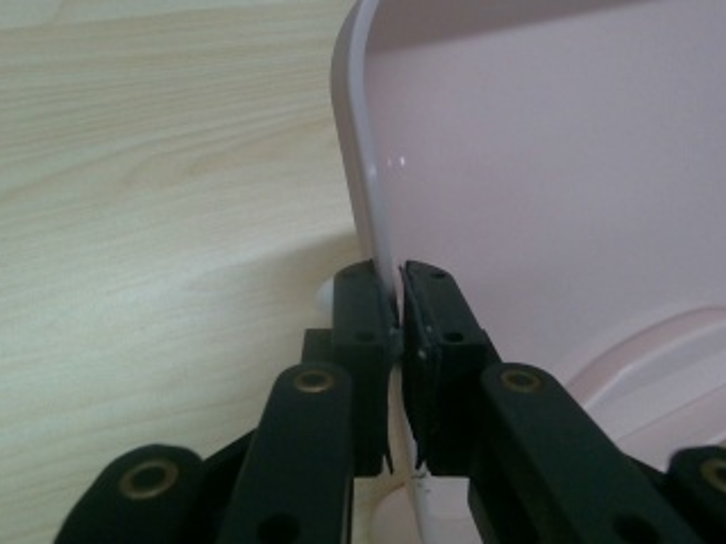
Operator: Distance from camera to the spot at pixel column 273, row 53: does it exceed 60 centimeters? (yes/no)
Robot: no
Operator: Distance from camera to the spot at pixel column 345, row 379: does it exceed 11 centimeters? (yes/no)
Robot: no
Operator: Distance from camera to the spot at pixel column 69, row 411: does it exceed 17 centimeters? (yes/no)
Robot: yes
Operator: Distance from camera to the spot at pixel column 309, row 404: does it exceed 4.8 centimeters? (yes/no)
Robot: yes
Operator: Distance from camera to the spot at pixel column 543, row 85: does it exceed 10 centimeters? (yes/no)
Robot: yes
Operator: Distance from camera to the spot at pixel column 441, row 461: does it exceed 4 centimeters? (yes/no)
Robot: yes
